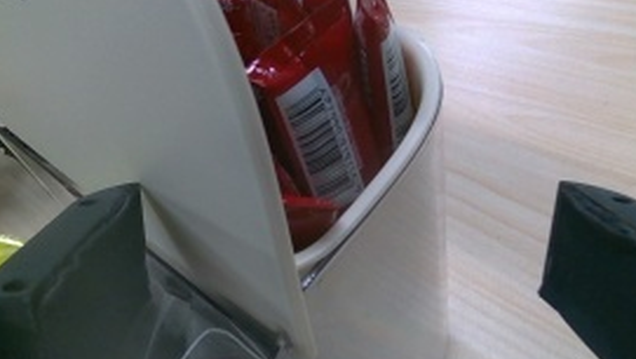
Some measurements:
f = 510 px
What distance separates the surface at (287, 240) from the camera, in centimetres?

7.5

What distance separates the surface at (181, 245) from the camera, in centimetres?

8.7

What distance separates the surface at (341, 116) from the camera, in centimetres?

10.8

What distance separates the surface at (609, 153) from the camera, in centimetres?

25.7

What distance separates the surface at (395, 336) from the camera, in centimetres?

13.7

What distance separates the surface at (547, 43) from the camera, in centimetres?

32.4

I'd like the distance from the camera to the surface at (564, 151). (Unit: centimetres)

26.4

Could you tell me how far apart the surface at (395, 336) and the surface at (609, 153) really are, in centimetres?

18.1

